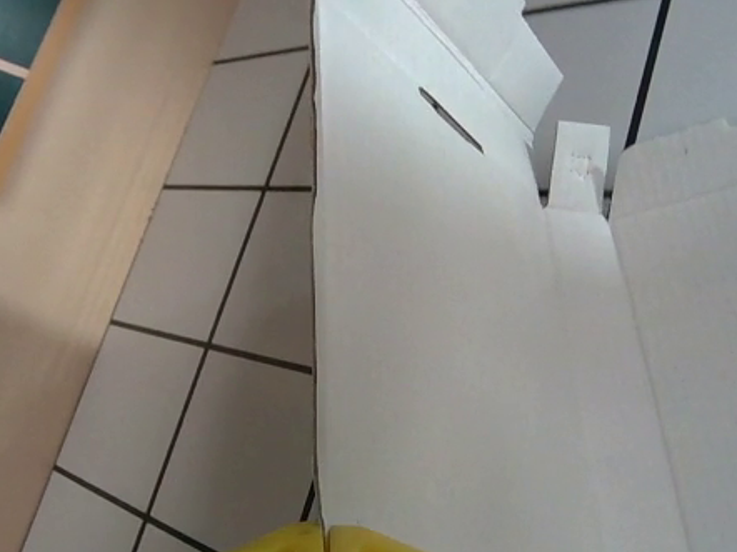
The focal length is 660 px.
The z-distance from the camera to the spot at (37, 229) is 38.1 centimeters.
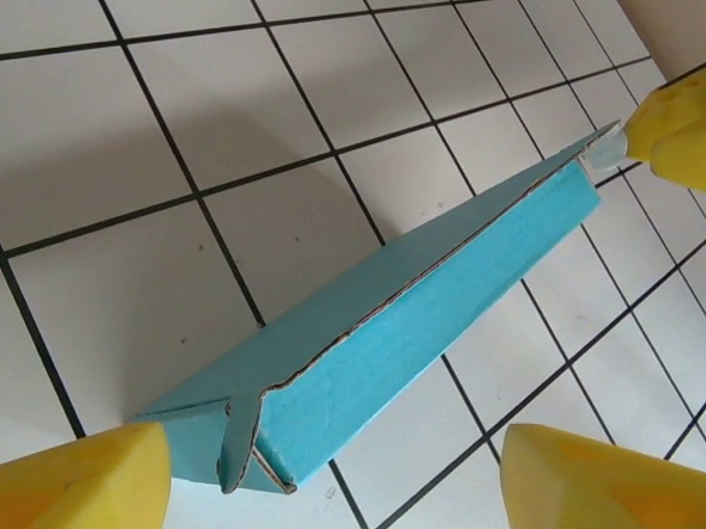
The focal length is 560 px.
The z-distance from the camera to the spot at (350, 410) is 15.9 centimeters.
